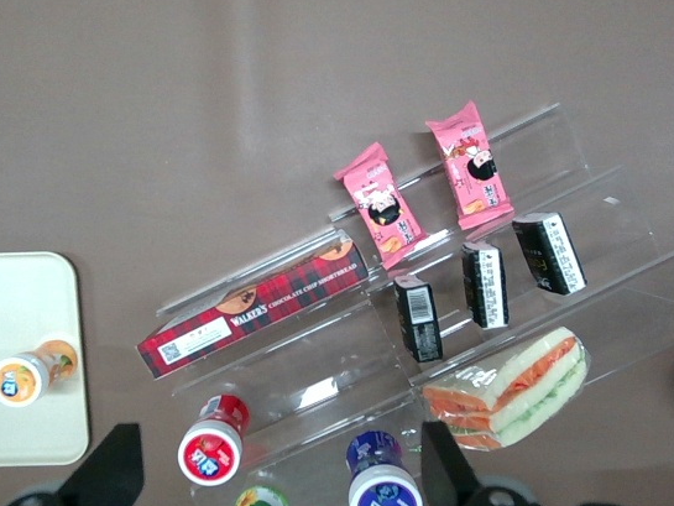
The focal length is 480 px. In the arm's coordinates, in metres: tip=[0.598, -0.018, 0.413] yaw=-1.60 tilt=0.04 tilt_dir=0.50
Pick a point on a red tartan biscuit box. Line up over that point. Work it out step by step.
Red tartan biscuit box: at (328, 271)
Going straight down, the gripper lands at: (314, 289)
Offset right in the image ~ 0.013 m
Offset up in the image ~ 0.017 m
Image right, in the arm's axes = (cos(yaw), sin(yaw)) = (cos(-1.60), sin(-1.60)) = (-0.029, -1.000)
Image up, in the arm's axes = (-sin(yaw), cos(yaw)) = (1.000, -0.029)
Move = offset right * image right + offset up * image up = 0.013 * (-0.029, -1.000) + 0.017 * (1.000, -0.029) = (0.017, -0.013) m
Target = tip + move = (0.598, -0.018) + (0.017, -0.013) = (0.615, -0.031) m
Distance to move = sqrt(0.017**2 + (-0.013)**2) = 0.021 m
Lined up before the move (within 0.02 m)? 0.021 >= 0.02, so no
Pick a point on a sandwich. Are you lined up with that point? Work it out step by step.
Sandwich: at (496, 401)
Going straight down, the gripper lands at: (314, 289)
Offset right in the image ~ 0.135 m
Offset up in the image ~ -0.067 m
Image right, in the arm's axes = (cos(yaw), sin(yaw)) = (cos(-1.60), sin(-1.60)) = (-0.029, -1.000)
Image up, in the arm's axes = (-sin(yaw), cos(yaw)) = (1.000, -0.029)
Move = offset right * image right + offset up * image up = 0.135 * (-0.029, -1.000) + (-0.067) * (1.000, -0.029) = (-0.071, -0.133) m
Target = tip + move = (0.598, -0.018) + (-0.071, -0.133) = (0.527, -0.151) m
Distance to move = sqrt((-0.071)**2 + (-0.133)**2) = 0.151 m
Lined up (within 0.02 m)? 0.151 >= 0.02, so no
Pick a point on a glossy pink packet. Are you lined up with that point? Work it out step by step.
Glossy pink packet: at (481, 199)
Going straight down, the gripper lands at: (314, 289)
Offset right in the image ~ 0.174 m
Offset up in the image ~ 0.085 m
Image right, in the arm's axes = (cos(yaw), sin(yaw)) = (cos(-1.60), sin(-1.60)) = (-0.029, -1.000)
Image up, in the arm's axes = (-sin(yaw), cos(yaw)) = (1.000, -0.029)
Move = offset right * image right + offset up * image up = 0.174 * (-0.029, -1.000) + 0.085 * (1.000, -0.029) = (0.080, -0.176) m
Target = tip + move = (0.598, -0.018) + (0.080, -0.176) = (0.678, -0.194) m
Distance to move = sqrt(0.080**2 + (-0.176)**2) = 0.193 m
Lined up (within 0.02 m)? 0.193 >= 0.02, so no
